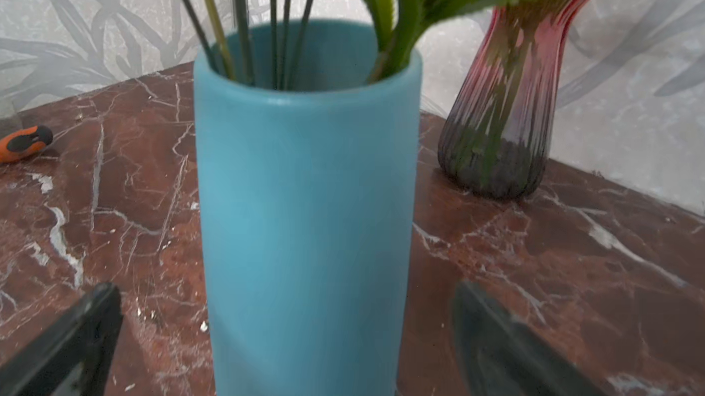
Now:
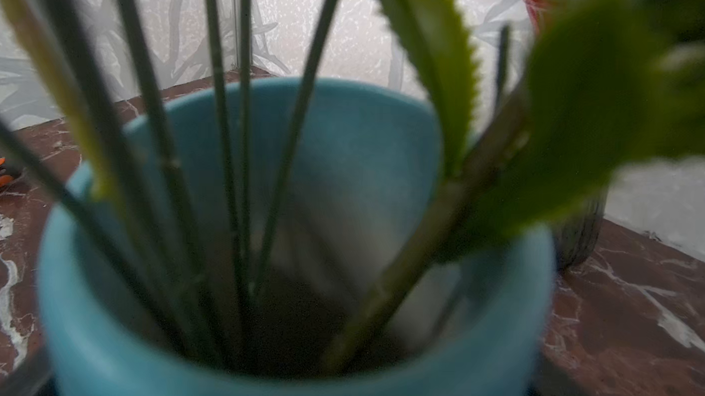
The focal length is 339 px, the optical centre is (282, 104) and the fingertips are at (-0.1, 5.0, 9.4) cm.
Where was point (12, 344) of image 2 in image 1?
[70, 265]
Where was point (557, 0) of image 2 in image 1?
out of view
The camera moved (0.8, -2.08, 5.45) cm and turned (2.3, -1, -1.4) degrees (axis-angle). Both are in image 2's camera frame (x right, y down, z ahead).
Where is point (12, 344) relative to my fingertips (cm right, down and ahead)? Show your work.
In image 1: (70, 265)
Lens distortion: small
Corrected for the turn = (70, 265) rotated by (-2.3, 1, 1.4) degrees = (70, 275)
Disparity in y = 275 - 344 = -69 px
Pixels from centre = 275 - 104 = 171 px
Depth = (focal length · move down - pixels from centre · move ahead) / disparity = (339 · (-2.08) - 171 · 5.45) / (-69) = (-705.12 - 931.95) / (-69) = -1637.07 / (-69) = 23.7 cm
Right of the camera ≈ -19.0 cm
Down from the camera ≈ 15.8 cm
From the fingertips = (right, down, depth) - fingertips = (-19.0, 15.8, 23.7) - (-0.1, 5.0, 9.4) = (-18.9, 10.8, 14.3) cm
Would closing now pinch that exact spot? no
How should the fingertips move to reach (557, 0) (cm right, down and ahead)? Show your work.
In image 1: out of view, so can't triangulate
Depth ≈ 23.2 cm
Right of the camera ≈ 18.9 cm
Down from the camera ≈ -6.7 cm
From the fingertips = (right, down, depth) - fingertips = (18.9, -6.7, 23.2) - (-0.1, 5.0, 9.4) = (19.0, -11.7, 13.8) cm
Would closing now pinch that exact spot? no
